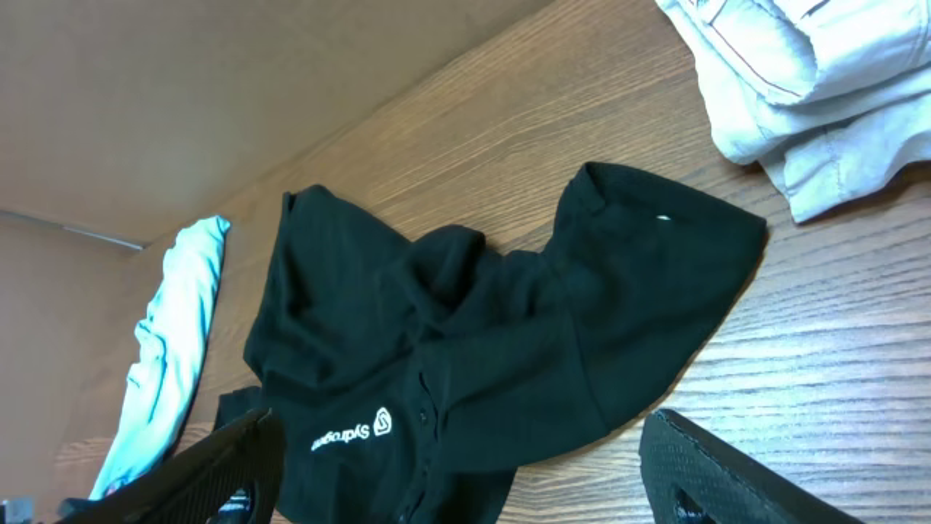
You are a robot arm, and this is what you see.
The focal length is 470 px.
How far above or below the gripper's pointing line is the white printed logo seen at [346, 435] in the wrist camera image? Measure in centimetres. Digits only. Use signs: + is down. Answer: 23.9
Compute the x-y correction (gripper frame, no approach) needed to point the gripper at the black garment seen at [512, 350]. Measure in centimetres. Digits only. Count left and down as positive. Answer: -3.2, 10.6
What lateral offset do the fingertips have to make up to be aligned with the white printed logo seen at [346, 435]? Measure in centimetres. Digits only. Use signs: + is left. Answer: 10.2
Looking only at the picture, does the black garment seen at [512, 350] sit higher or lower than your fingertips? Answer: higher
